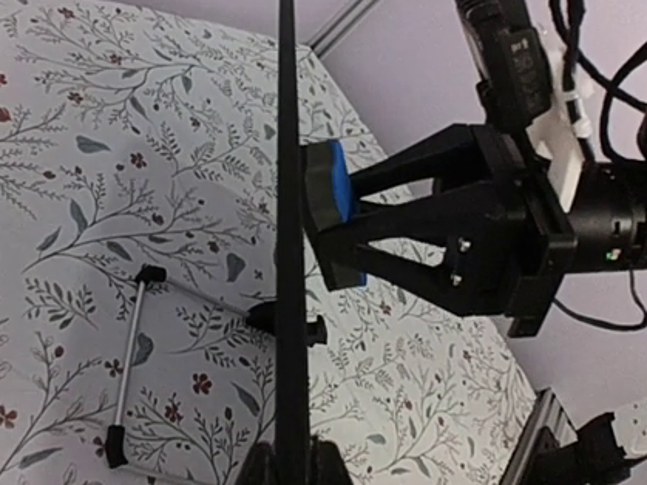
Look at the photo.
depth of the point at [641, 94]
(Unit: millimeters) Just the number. 664
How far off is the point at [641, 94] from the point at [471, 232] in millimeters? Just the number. 650
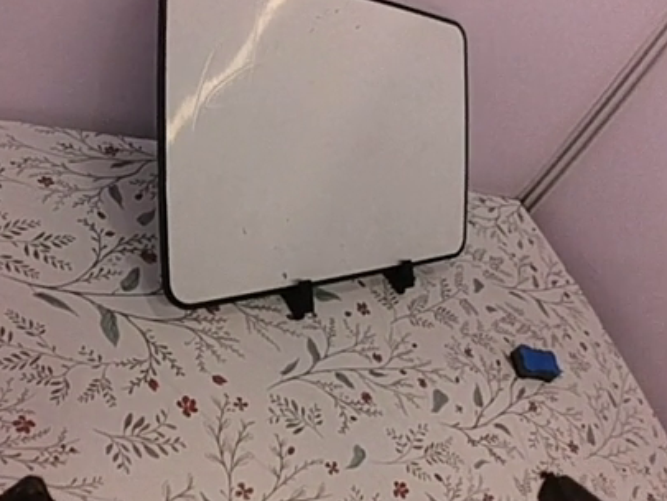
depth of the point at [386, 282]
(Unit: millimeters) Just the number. 638
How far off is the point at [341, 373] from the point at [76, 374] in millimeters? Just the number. 240
